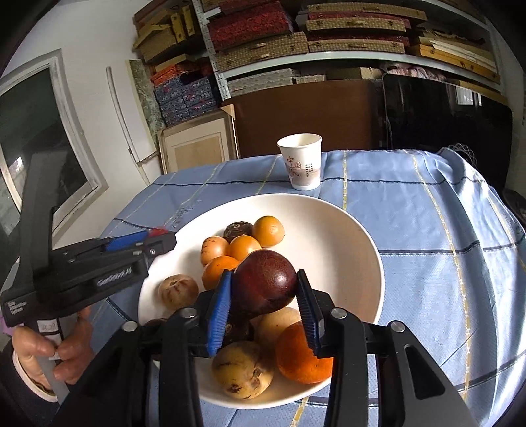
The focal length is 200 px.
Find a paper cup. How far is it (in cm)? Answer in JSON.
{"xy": [300, 148], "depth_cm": 28.6}
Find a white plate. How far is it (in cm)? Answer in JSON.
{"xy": [324, 242], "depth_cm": 22.9}
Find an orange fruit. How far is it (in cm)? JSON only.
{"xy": [298, 364], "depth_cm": 9.6}
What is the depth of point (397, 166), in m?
0.331
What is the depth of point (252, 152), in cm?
121.2
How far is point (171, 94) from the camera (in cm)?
117.3
